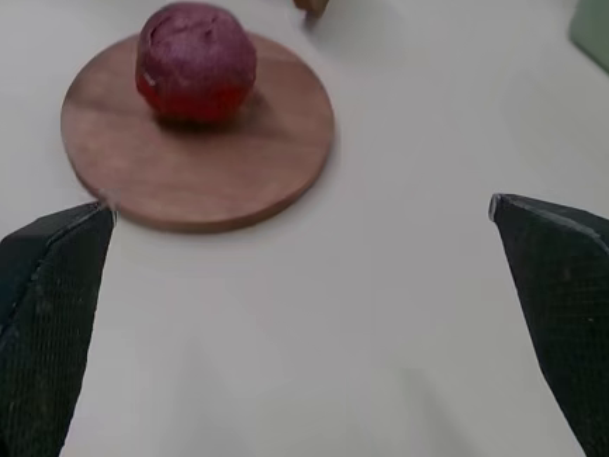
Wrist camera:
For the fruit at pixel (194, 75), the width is 55 millimetres.
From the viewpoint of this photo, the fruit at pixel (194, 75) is 252 millimetres away.
